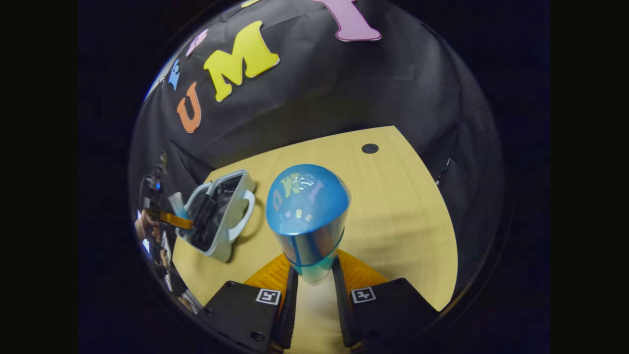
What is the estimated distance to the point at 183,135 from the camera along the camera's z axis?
0.65 metres

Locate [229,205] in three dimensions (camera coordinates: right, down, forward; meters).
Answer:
(-0.212, 0.040, 0.381)

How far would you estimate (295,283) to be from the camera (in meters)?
0.10

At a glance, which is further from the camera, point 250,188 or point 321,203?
point 250,188

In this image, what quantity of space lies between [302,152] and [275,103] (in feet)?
0.85

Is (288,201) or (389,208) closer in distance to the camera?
(288,201)

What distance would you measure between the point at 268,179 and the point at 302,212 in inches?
20.29

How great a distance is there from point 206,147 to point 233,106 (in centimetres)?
32.9

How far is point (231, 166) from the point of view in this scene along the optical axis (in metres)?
0.77

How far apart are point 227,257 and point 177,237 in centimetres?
43.5

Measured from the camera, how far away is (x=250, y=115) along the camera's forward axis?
602 millimetres

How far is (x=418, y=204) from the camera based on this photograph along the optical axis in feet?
1.01

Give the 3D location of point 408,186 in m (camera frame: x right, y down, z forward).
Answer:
(0.244, -0.018, 0.352)

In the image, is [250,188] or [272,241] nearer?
[272,241]

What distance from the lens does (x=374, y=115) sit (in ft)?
1.81

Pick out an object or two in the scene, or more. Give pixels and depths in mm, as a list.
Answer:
- blue-capped bottle (307,216): 64 mm

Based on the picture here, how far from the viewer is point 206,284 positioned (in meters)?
0.32

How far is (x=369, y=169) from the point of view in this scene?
1.427 feet
